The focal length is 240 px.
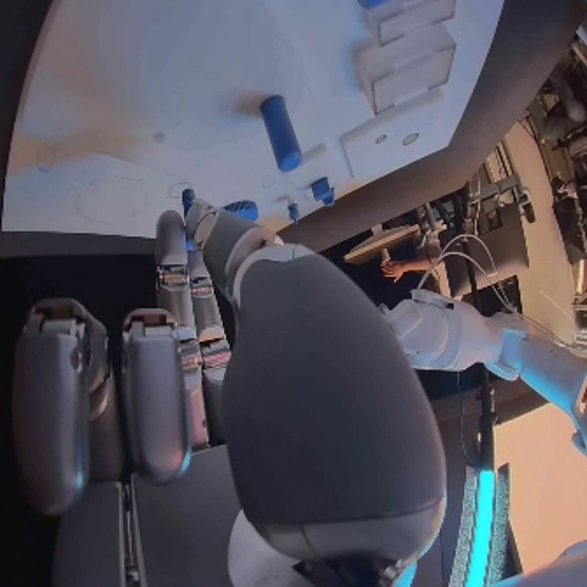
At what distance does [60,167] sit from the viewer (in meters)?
0.094

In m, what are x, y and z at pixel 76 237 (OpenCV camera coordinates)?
(-0.216, -0.049, 0.169)

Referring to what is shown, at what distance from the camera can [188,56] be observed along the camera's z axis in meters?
0.087

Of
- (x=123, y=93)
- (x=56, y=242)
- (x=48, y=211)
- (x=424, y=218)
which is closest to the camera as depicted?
(x=123, y=93)

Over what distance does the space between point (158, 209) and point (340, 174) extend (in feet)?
0.703

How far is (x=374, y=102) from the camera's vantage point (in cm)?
14.8

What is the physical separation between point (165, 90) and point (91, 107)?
0.134 ft

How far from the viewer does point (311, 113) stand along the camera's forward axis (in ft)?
0.545

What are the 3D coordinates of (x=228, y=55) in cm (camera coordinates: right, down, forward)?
(-2.9, -10.1, 9.7)

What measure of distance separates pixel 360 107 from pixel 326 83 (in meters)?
0.052

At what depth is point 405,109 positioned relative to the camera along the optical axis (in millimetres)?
188

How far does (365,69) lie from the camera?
0.127 metres

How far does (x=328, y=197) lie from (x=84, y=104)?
25.6 centimetres

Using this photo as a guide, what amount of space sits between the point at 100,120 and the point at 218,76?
69mm

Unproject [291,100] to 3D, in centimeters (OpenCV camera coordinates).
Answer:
(0.3, -10.9, 14.7)

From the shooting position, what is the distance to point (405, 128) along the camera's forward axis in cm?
21.6

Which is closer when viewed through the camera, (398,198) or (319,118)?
(319,118)

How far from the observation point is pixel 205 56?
9.2 cm

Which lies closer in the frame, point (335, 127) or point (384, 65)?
point (384, 65)

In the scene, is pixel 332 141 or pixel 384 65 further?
pixel 332 141

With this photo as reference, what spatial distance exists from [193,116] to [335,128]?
0.127 m

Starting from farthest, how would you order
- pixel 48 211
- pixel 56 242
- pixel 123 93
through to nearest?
pixel 56 242 > pixel 48 211 > pixel 123 93

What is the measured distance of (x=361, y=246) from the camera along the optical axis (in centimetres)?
212.0
